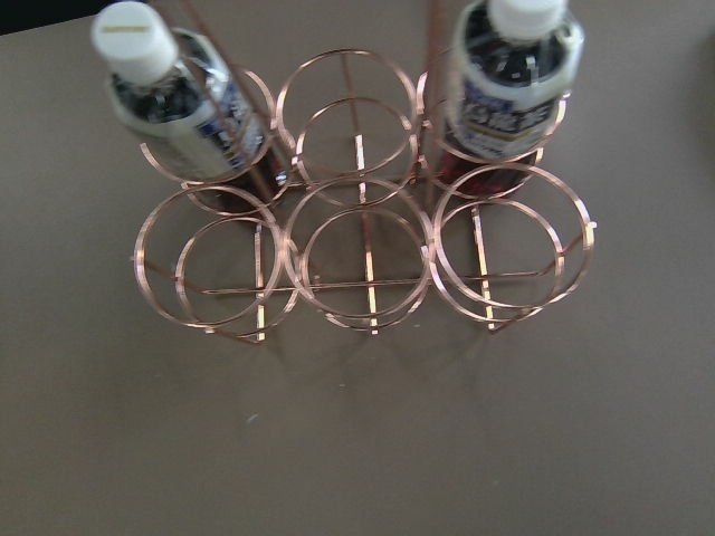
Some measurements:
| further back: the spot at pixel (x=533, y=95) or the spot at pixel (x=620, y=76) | the spot at pixel (x=620, y=76) |
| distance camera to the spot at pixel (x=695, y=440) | 0.369 m |
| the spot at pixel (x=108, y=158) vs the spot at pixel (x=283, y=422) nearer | the spot at pixel (x=283, y=422) |
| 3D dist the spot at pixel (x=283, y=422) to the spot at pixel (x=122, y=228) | 0.214 m |
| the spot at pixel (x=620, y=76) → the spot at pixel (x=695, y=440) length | 0.291 m |
